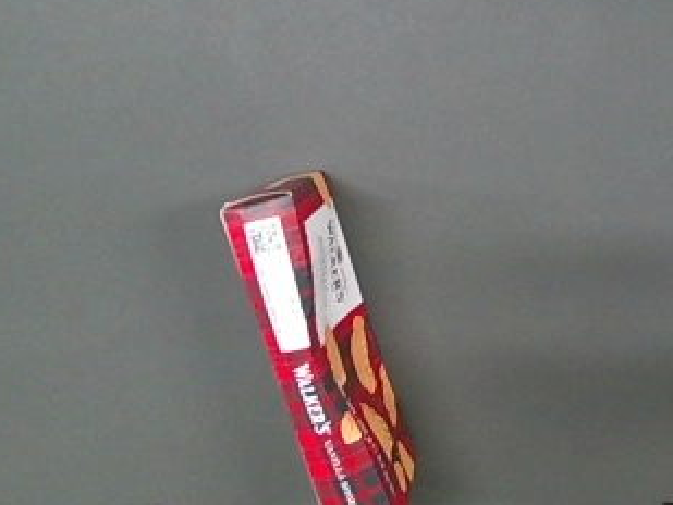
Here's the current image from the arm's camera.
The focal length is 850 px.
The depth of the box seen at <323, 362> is 0.485 m.
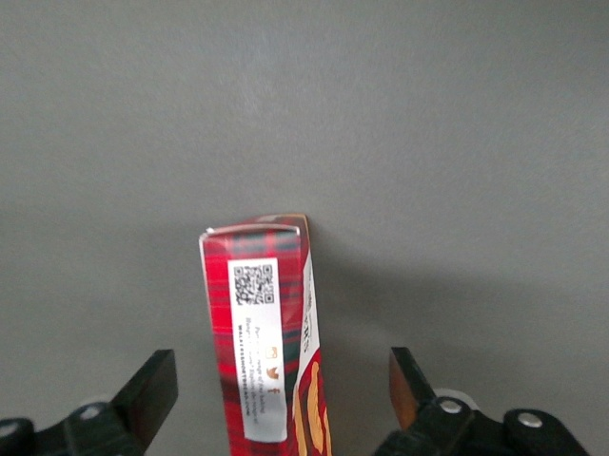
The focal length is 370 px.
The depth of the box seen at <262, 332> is 0.149 m.
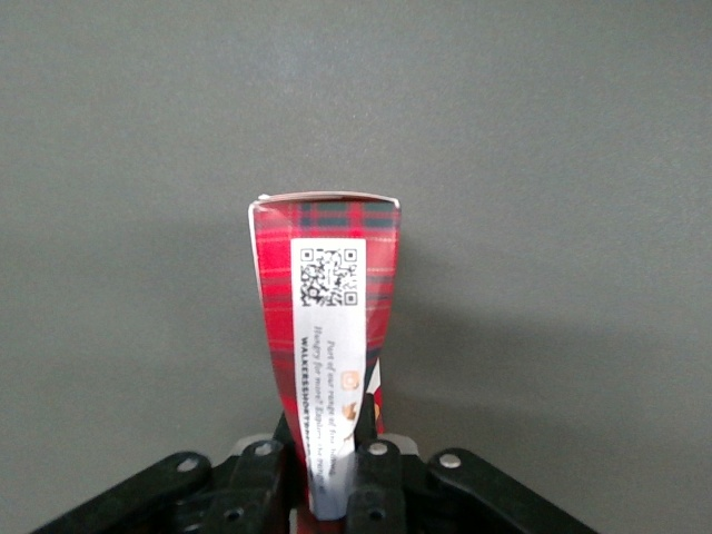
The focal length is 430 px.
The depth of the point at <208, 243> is 0.220 m.
